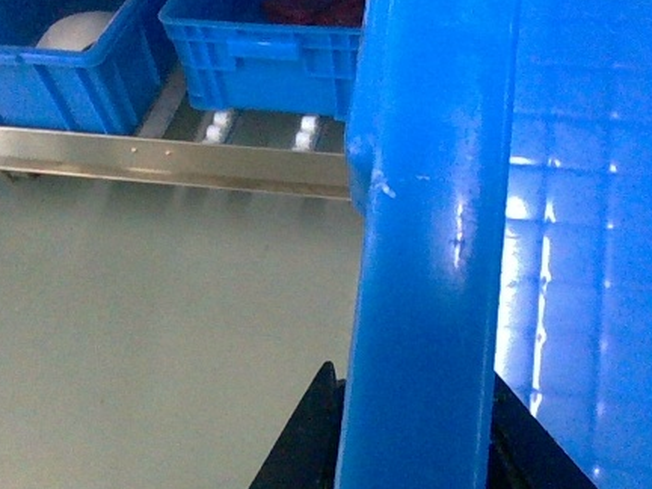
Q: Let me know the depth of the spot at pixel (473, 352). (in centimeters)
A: 6.9 cm
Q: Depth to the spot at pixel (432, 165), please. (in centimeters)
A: 7.4 cm
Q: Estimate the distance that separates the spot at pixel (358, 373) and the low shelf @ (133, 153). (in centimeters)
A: 101.6 cm
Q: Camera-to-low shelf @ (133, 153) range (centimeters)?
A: 101.9 cm
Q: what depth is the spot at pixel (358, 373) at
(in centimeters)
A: 7.0 cm
